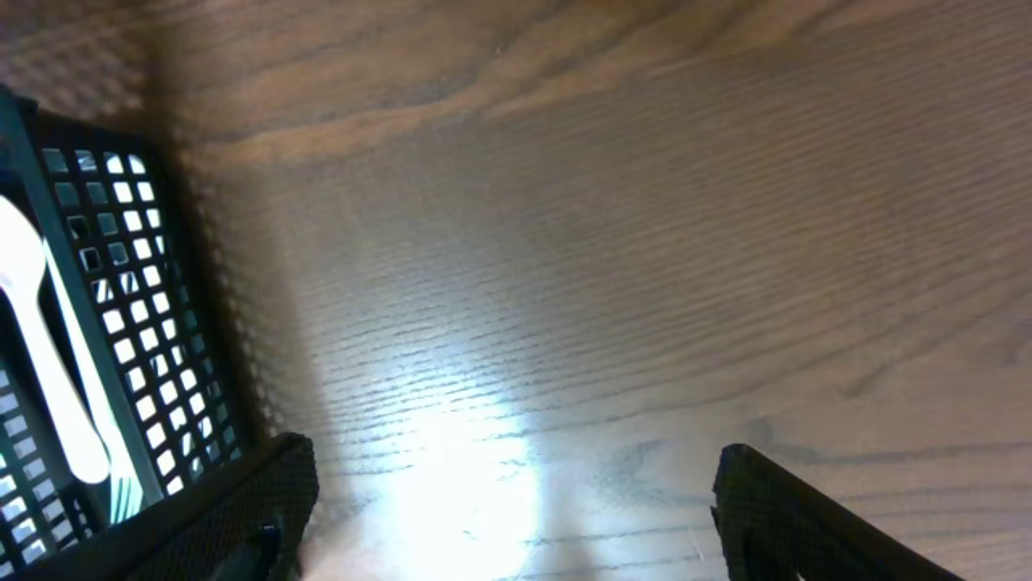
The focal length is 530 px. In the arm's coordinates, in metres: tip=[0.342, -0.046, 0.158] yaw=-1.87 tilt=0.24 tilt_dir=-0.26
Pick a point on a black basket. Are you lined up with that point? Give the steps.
Black basket: at (84, 179)
Where the gripper would land: (516, 295)
Gap right in the image ≈ -0.163 m
Gap up in the image ≈ 0.056 m
Image right, in the arm's axes = (cos(yaw), sin(yaw)) = (cos(-1.87), sin(-1.87)) = (-0.295, -0.956)
Image up, in the arm's axes = (-sin(yaw), cos(yaw)) = (0.956, -0.295)
Move = gap right × image right + gap up × image up = -0.163 × (-0.295, -0.956) + 0.056 × (0.956, -0.295) = (0.102, 0.139) m
Target = tip + move = (0.342, -0.046) + (0.102, 0.139) = (0.444, 0.093) m
Distance to move = √(0.102² + 0.139²) = 0.172 m
Lined up (within 0.02 m)? 0.172 ≥ 0.02, so no
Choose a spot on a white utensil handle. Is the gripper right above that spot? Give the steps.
White utensil handle: at (81, 441)
Where the gripper would land: (516, 295)
Gap right in the image ≈ -0.229 m
Gap up in the image ≈ -0.079 m
Image right, in the arm's axes = (cos(yaw), sin(yaw)) = (cos(-1.87), sin(-1.87)) = (-0.295, -0.956)
Image up, in the arm's axes = (-sin(yaw), cos(yaw)) = (0.956, -0.295)
Move = gap right × image right + gap up × image up = -0.229 × (-0.295, -0.956) + (-0.079) × (0.956, -0.295) = (-0.008, 0.242) m
Target = tip + move = (0.342, -0.046) + (-0.008, 0.242) = (0.334, 0.196) m
Distance to move = √((-0.008)² + 0.242²) = 0.242 m
Lined up (within 0.02 m)? 0.242 ≥ 0.02, so no
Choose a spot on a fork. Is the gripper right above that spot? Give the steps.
Fork: at (123, 486)
Where the gripper would land: (516, 295)
Gap right in the image ≈ -0.212 m
Gap up in the image ≈ -0.106 m
Image right, in the arm's axes = (cos(yaw), sin(yaw)) = (cos(-1.87), sin(-1.87)) = (-0.295, -0.956)
Image up, in the arm's axes = (-sin(yaw), cos(yaw)) = (0.956, -0.295)
Move = gap right × image right + gap up × image up = -0.212 × (-0.295, -0.956) + (-0.106) × (0.956, -0.295) = (-0.039, 0.234) m
Target = tip + move = (0.342, -0.046) + (-0.039, 0.234) = (0.303, 0.188) m
Distance to move = √((-0.039)² + 0.234²) = 0.237 m
Lined up (within 0.02 m)? 0.237 ≥ 0.02, so no
